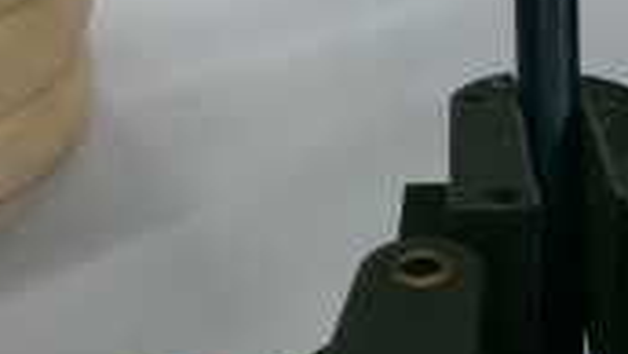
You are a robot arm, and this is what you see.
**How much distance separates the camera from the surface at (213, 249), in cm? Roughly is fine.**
25cm

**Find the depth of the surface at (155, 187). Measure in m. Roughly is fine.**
0.26m

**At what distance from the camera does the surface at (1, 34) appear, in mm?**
202mm

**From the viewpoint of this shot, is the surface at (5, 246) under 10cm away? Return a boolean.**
false

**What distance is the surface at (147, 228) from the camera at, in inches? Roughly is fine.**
10in

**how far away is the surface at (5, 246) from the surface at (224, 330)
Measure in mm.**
63mm

